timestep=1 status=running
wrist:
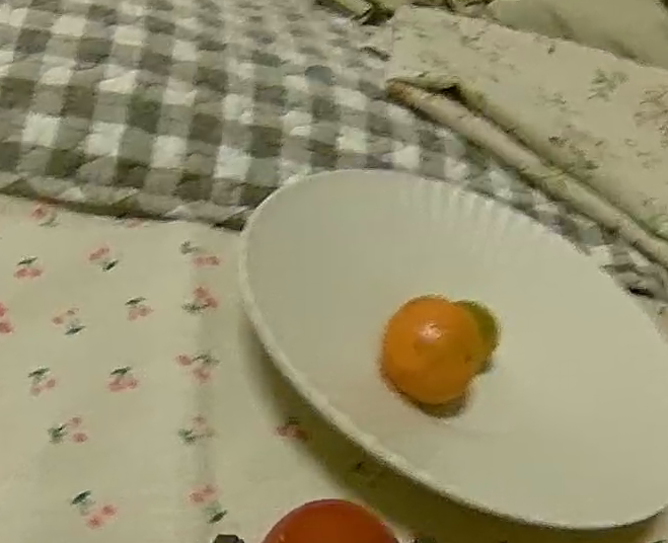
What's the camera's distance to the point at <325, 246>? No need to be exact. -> 335 millimeters
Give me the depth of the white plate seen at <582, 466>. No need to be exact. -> 289 millimeters
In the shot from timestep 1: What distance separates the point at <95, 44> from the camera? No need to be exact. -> 353 millimeters
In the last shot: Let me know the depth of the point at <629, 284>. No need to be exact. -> 404 millimeters
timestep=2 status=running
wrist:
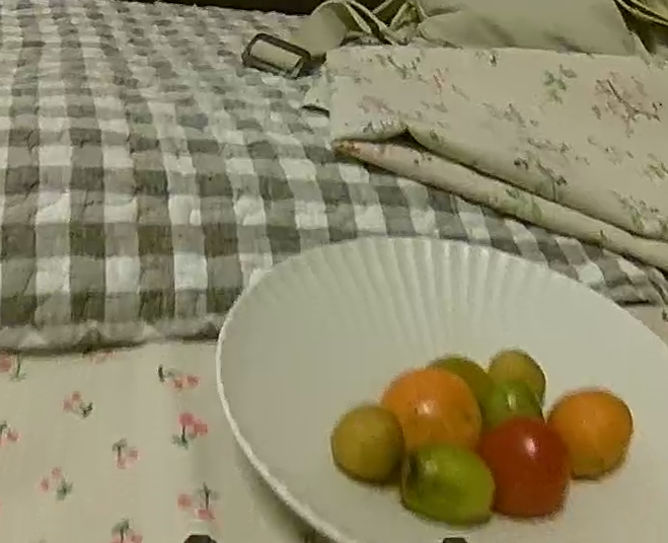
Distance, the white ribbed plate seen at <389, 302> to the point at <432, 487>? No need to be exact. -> 124 millimeters
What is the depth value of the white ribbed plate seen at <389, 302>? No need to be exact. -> 353 millimeters
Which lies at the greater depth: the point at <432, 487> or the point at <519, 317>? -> The point at <519, 317>
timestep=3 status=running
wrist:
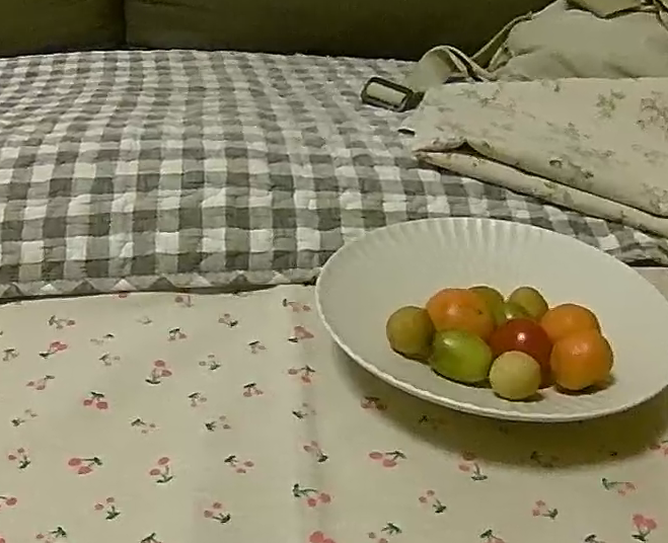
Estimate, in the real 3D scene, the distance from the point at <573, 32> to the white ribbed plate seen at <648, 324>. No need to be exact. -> 466 millimeters
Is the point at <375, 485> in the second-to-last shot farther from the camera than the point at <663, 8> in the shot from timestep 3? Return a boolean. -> False
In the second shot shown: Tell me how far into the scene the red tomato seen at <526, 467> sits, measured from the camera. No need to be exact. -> 258 millimeters
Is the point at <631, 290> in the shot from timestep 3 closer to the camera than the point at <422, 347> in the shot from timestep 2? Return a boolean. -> False
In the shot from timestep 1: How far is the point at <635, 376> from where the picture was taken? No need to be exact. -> 336 millimeters
